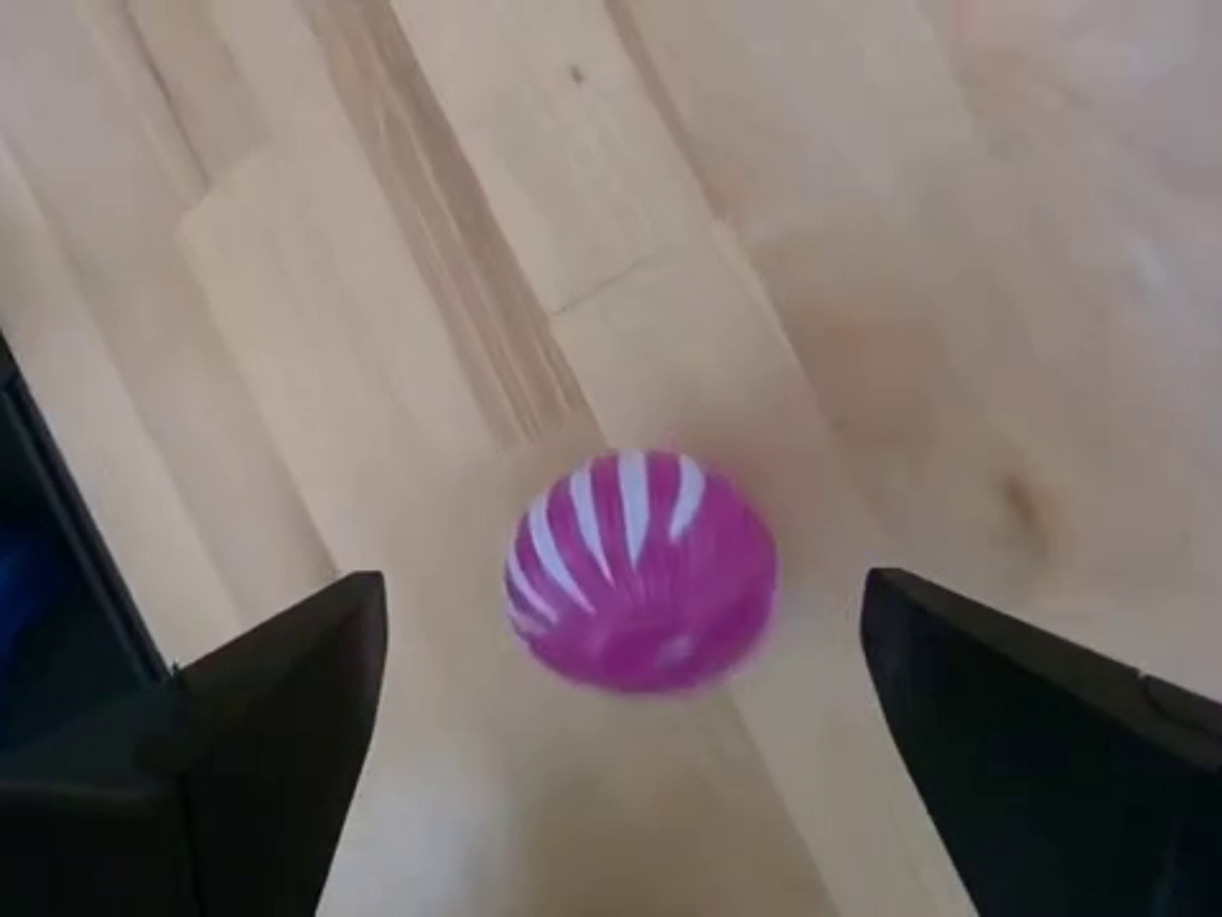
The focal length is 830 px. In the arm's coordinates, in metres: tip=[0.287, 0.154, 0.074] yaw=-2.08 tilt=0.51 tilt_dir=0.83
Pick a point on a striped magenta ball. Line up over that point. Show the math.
Striped magenta ball: pixel (642, 574)
Where the gripper would land: (719, 515)
Gap right in the picture ≈ -0.009 m
Gap up in the picture ≈ -0.010 m
Picture right, in the arm's axes = (cos(yaw), sin(yaw)) = (cos(-2.08), sin(-2.08)) = (-0.487, -0.873)
Picture up, in the arm's axes = (-sin(yaw), cos(yaw)) = (0.873, -0.487)
Move = gap right * picture right + gap up * picture up = -0.009 * (-0.487, -0.873) + (-0.010) * (0.873, -0.487) = (-0.004, 0.013) m
New position = tip + move = (0.287, 0.154) + (-0.004, 0.013) = (0.283, 0.167) m
Distance to move = sqrt((-0.004)^2 + 0.013^2) = 0.014 m
Lined up to begin with (within 0.02 m)? 0.014 < 0.02, so yes
